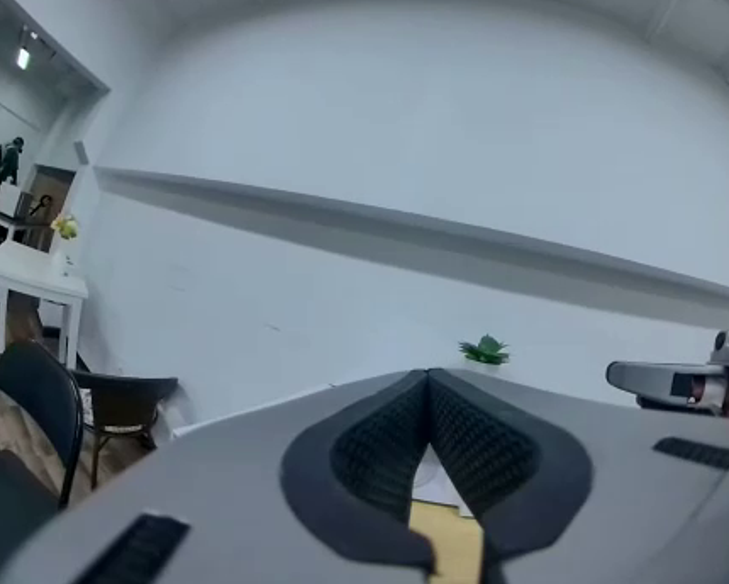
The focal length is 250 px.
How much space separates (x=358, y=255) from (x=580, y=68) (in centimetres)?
122.0

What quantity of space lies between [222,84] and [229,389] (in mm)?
1536

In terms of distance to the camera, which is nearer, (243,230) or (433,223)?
(433,223)

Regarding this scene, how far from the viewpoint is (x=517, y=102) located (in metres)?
0.64

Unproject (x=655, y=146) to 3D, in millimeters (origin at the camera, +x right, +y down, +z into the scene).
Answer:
(1051, -503, 460)

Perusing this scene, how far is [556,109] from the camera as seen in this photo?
0.59 metres

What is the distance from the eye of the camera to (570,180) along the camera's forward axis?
58.1 centimetres

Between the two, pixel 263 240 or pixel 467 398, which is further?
pixel 263 240

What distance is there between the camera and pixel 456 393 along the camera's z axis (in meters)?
0.09

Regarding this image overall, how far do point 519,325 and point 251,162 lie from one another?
3.882 feet

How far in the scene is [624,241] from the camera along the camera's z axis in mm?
521

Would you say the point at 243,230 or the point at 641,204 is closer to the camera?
the point at 641,204

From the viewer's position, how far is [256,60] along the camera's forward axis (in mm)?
1057

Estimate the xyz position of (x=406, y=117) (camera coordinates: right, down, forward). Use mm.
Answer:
(124, -610, 765)

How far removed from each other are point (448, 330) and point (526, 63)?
110.5cm

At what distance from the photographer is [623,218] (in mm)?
522

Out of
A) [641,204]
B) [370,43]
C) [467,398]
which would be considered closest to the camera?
[467,398]

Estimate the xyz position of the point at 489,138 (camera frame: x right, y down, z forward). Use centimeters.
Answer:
(39.4, -50.1, 67.1)

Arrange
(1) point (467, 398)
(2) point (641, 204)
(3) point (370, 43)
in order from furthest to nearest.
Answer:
(3) point (370, 43) > (2) point (641, 204) > (1) point (467, 398)

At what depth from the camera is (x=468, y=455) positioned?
0.08 meters

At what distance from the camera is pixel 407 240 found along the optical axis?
886 mm

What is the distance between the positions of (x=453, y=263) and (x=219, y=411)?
1163 millimetres

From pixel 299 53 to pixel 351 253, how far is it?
3.512ft
